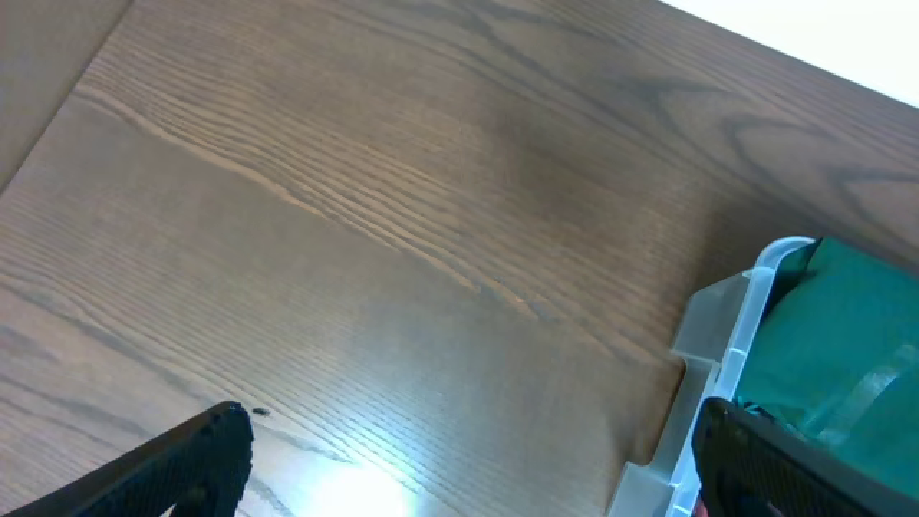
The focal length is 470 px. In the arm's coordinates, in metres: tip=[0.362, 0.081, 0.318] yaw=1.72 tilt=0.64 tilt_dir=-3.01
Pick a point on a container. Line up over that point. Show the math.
Container: pixel (728, 328)
Where the gripper would land: (454, 365)
Gap right in the picture ≈ 0.181 m
Gap up in the picture ≈ 0.029 m
Picture right, in the arm's axes = (cos(yaw), sin(yaw)) = (cos(1.72), sin(1.72)) = (-0.149, 0.989)
Picture up, in the arm's axes = (-sin(yaw), cos(yaw)) = (-0.989, -0.149)
Move = gap right × picture right + gap up × picture up = 0.181 × (-0.149, 0.989) + 0.029 × (-0.989, -0.149) = (-0.056, 0.175) m
New position = tip + move = (0.362, 0.081) + (-0.056, 0.175) = (0.306, 0.256) m
Distance to move = √((-0.056)² + 0.175²) = 0.184 m
Lined up already (within 0.02 m)? 0.184 ≥ 0.02, so no
